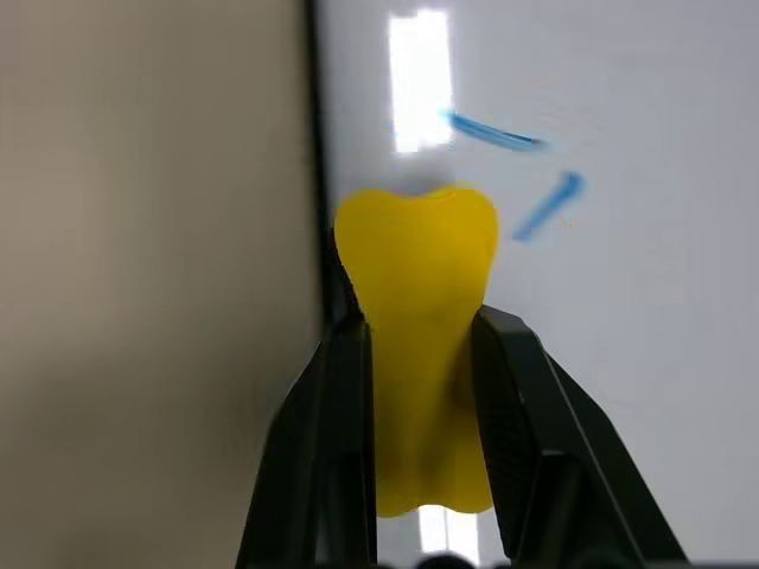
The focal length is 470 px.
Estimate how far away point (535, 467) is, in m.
0.062
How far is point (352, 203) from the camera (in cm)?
8.5
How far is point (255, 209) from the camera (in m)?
0.103
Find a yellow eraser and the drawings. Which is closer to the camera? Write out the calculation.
Yellow eraser: at (416, 308), depth ≈ 8.9 cm
Drawings: at (550, 206), depth ≈ 11.7 cm
Compare the depths: 8.9 < 11.7
Answer: yellow eraser
